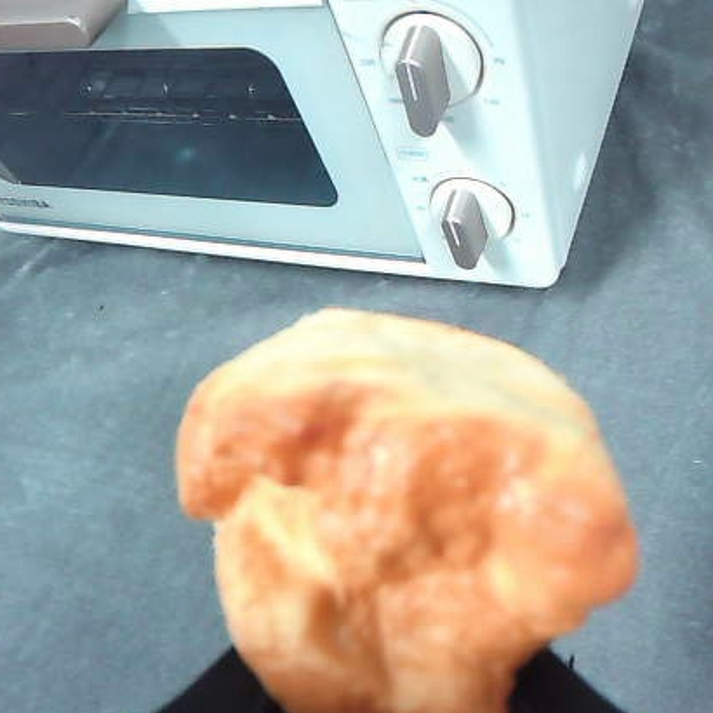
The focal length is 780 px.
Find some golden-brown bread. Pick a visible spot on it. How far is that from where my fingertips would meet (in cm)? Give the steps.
Where the fingertips would meet: pixel (390, 603), depth ≈ 12.3 cm
Golden-brown bread: pixel (407, 486), depth ≈ 7.4 cm
Forward = object depth - fingertip depth = 7.4 - 12.3 = -4.9 cm
Right of the fingertips ≈ 0.1 cm
Down from the fingertips ≈ -2.3 cm
Total distance = sqrt(forward^2 + right^2 + down^2) = sqrt((-4.9)^2 + 0.1^2 + (-2.3)^2) = 5.4 cm
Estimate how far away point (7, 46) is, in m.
0.303
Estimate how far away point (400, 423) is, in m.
0.076
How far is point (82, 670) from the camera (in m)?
0.366
